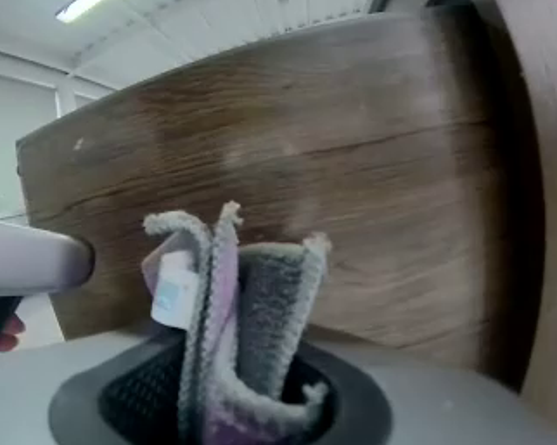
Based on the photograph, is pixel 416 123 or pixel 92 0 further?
pixel 92 0

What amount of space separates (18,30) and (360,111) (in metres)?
3.854

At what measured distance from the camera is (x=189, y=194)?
15.1cm

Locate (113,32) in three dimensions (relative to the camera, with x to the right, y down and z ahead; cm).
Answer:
(-209.8, -249.1, 243.7)

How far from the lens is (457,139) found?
14.3cm

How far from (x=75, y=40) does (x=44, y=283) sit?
4068mm

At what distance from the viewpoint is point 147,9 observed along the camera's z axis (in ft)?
7.511

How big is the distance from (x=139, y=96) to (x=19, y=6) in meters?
3.410

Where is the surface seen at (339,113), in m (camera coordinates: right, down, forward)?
(0.036, -0.061, 0.142)

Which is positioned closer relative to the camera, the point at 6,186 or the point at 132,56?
the point at 6,186

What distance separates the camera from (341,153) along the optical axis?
0.145 m

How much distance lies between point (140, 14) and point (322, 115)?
12.067ft

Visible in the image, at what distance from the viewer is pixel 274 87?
138 mm

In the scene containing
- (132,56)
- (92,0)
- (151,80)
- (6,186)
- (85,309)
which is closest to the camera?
(151,80)

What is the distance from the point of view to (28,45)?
1850mm

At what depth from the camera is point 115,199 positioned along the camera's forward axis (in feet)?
0.497

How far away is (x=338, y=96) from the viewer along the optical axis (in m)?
0.140

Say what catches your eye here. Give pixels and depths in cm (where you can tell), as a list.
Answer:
- small white tag (173,293)
- cloth (229,312)
- sink cabinet (358,158): 14.5 cm
